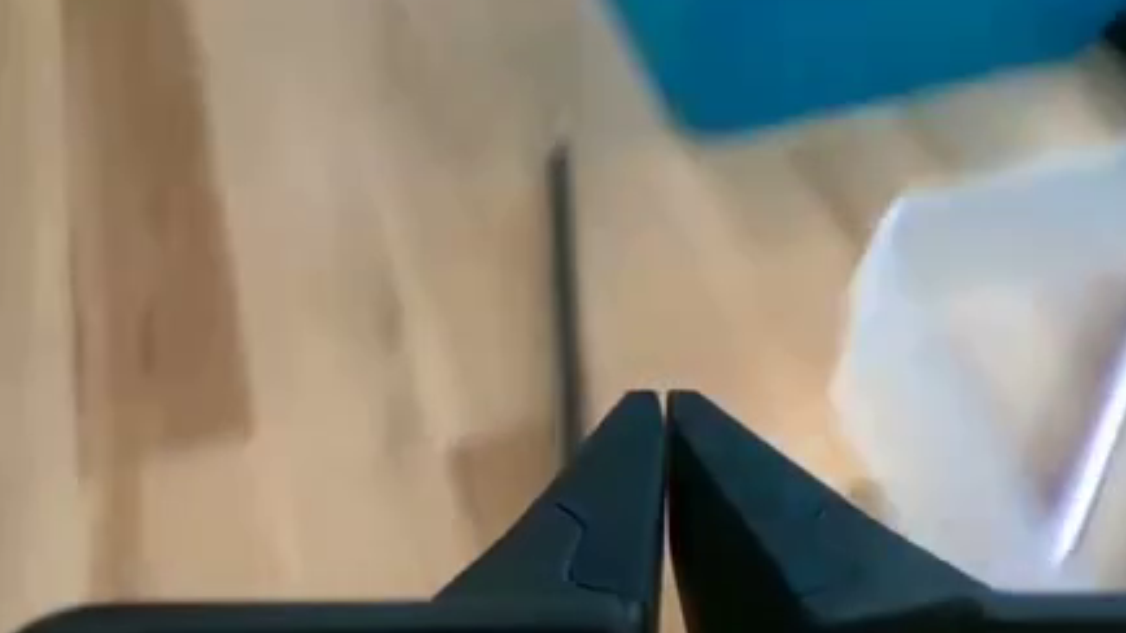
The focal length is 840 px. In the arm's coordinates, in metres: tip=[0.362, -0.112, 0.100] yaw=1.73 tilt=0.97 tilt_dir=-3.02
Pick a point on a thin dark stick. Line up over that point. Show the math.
Thin dark stick: pixel (564, 307)
Spot straight below the gripper: (612, 624)
Offset right in the image ~ -0.014 m
Offset up in the image ~ 0.084 m
Image right, in the arm's axes = (cos(yaw), sin(yaw)) = (cos(1.73), sin(1.73)) = (-0.159, 0.987)
Image up, in the arm's axes = (-sin(yaw), cos(yaw)) = (-0.987, -0.159)
Move = offset right * image right + offset up * image up = -0.014 * (-0.159, 0.987) + 0.084 * (-0.987, -0.159) = (-0.081, -0.027) m
New position = tip + move = (0.362, -0.112) + (-0.081, -0.027) = (0.281, -0.139) m
Length of the move = sqrt((-0.081)**2 + (-0.027)**2) = 0.085 m
Lined up to begin with (within 0.02 m)? 0.085 >= 0.02, so no
